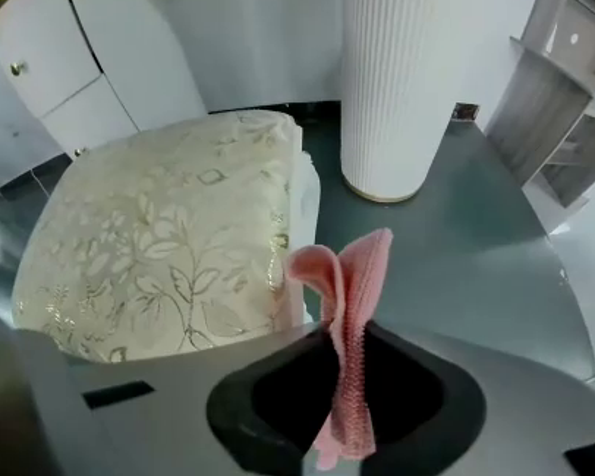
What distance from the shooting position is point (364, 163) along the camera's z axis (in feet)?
1.777

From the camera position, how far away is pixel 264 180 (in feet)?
0.566

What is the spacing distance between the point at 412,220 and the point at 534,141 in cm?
65.3

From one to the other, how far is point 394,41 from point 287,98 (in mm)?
629

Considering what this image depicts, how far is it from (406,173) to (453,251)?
262mm

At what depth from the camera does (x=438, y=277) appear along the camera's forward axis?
500mm

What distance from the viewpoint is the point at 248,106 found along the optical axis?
33.36 inches

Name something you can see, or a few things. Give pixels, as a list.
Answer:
- cloth [349,274]

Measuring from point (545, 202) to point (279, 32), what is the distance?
1.633 metres

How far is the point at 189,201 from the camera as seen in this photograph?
0.539 ft

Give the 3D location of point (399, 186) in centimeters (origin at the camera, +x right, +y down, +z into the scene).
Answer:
(28.3, -14.2, 56.1)

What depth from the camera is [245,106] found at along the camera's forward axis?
2.784ft

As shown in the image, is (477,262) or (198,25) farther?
(198,25)

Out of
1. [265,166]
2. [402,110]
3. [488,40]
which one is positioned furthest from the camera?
[488,40]

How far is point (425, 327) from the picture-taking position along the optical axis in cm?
45.3

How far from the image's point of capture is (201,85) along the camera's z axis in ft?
2.504

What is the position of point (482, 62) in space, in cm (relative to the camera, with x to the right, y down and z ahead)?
(72.1, -71.6, 52.1)

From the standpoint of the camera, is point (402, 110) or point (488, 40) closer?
point (402, 110)
